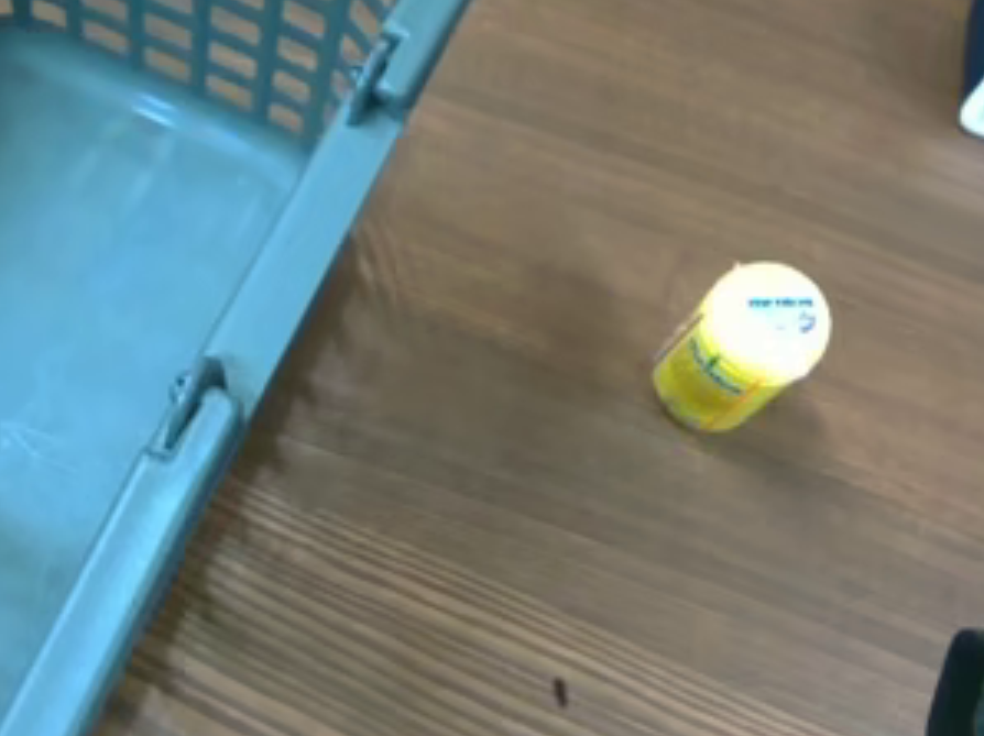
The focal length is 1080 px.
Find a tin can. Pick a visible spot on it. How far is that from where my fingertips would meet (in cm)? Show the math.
Where the fingertips would meet: pixel (387, 691), depth ≈ 9.5 cm
Tin can: pixel (744, 348), depth ≈ 48.1 cm
Forward = object depth - fingertip depth = 48.1 - 9.5 = 38.6 cm
Right of the fingertips ≈ 15.6 cm
Down from the fingertips ≈ -1.8 cm
Distance = √(forward² + right² + down²) = √(38.6² + 15.6² + (-1.8)²) = 41.7 cm
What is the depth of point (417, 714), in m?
0.475
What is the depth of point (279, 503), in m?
0.508
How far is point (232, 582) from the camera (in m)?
0.489
